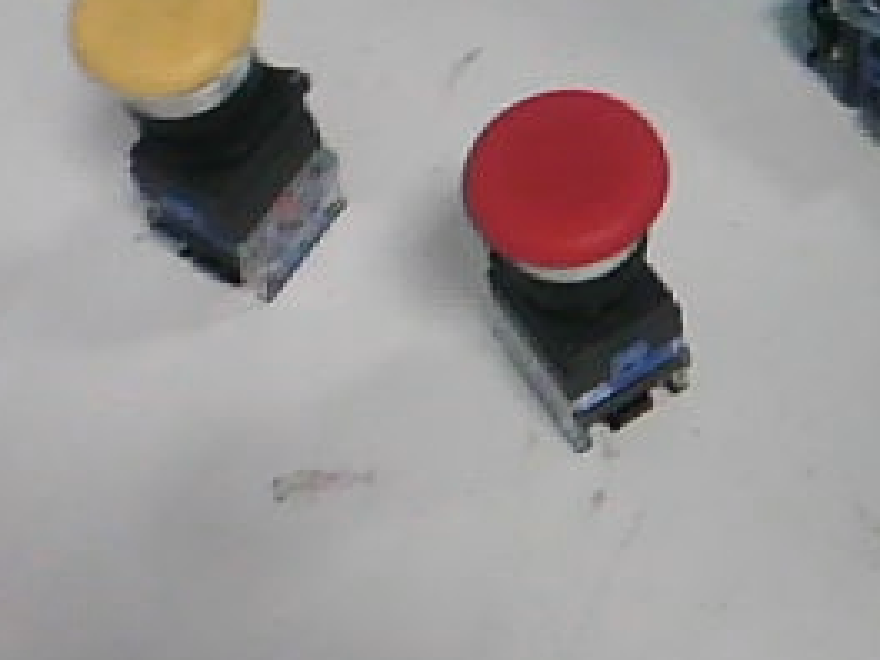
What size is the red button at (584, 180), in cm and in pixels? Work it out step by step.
True size ≈ 3.7 cm
Endpoints: (465, 180), (668, 180)
Apparent size = 668 − 465 = 203 px
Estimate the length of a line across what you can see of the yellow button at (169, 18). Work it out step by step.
True size ≈ 3.6 cm
Endpoints: (71, 18), (258, 18)
Apparent size = 258 − 71 = 187 px
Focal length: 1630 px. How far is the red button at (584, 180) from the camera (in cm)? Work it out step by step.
Distance = focal length × true size ÷ apparent size = 1630 × 3.7 ÷ 203 = 29.7 cm
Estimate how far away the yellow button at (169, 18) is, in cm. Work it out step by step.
Distance = focal length × true size ÷ apparent size = 1630 × 3.6 ÷ 187 = 31.4 cm
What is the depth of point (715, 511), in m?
0.343
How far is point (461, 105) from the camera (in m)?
0.393
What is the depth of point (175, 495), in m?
0.355
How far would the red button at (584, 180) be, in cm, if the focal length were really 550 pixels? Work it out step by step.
Distance = focal length × true size ÷ apparent size = 550 × 3.7 ÷ 203 = 10.0 cm
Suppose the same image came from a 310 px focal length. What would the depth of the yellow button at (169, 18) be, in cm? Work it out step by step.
Distance = focal length × true size ÷ apparent size = 310 × 3.6 ÷ 187 = 6.0 cm
